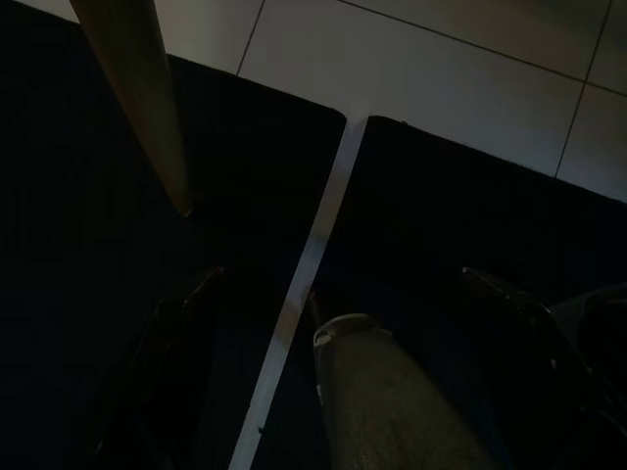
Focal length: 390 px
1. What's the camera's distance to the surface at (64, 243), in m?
0.514 metres.
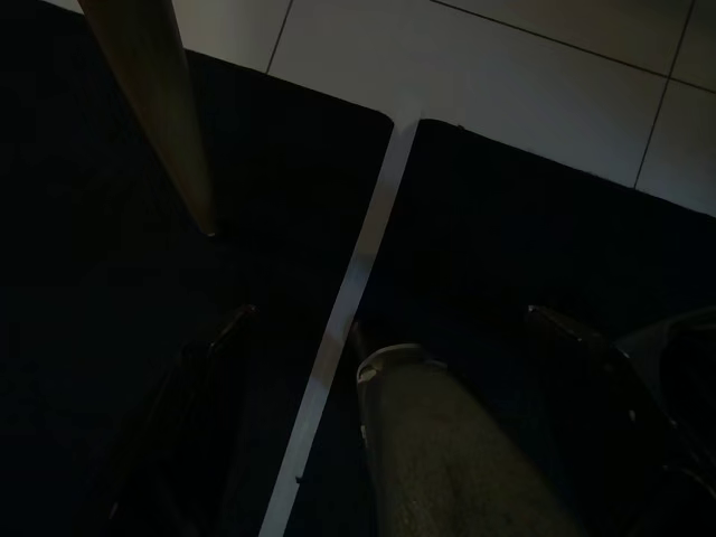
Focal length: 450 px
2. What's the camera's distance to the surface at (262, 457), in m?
0.527 metres.
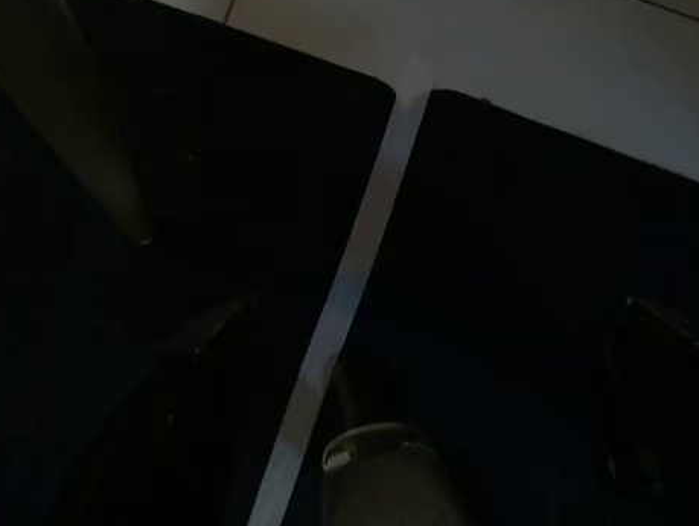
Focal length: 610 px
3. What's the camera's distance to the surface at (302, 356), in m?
0.541 metres.
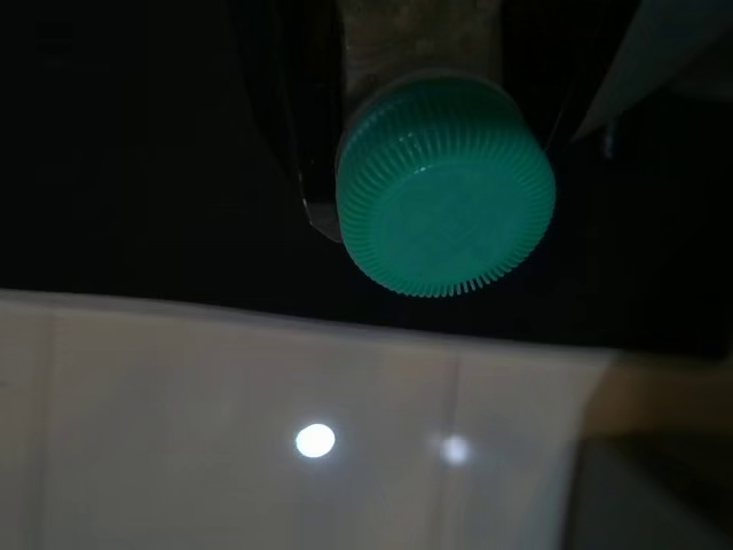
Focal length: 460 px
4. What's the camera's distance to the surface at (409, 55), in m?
0.067 metres.
